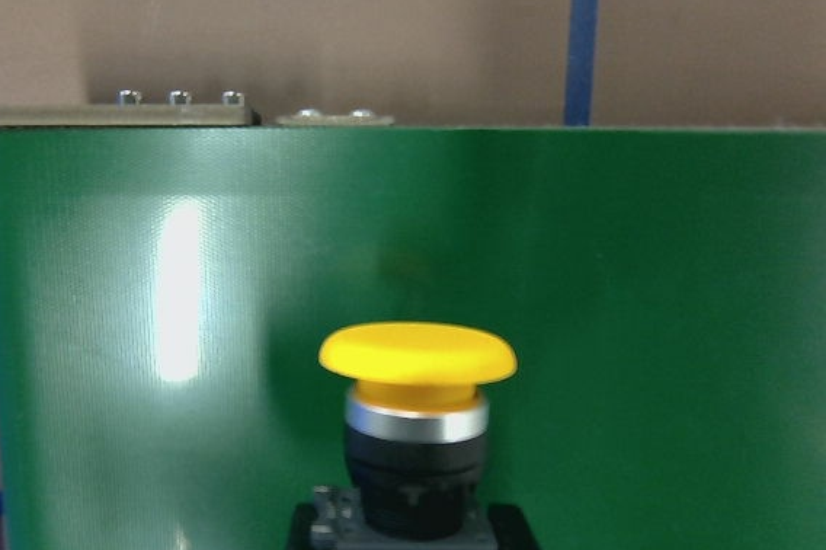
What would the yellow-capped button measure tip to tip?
1.7 inches
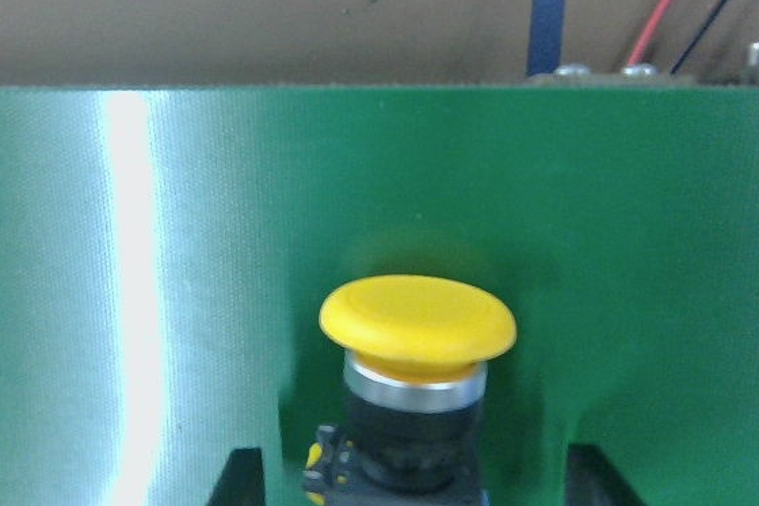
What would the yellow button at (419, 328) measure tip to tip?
1.6 inches
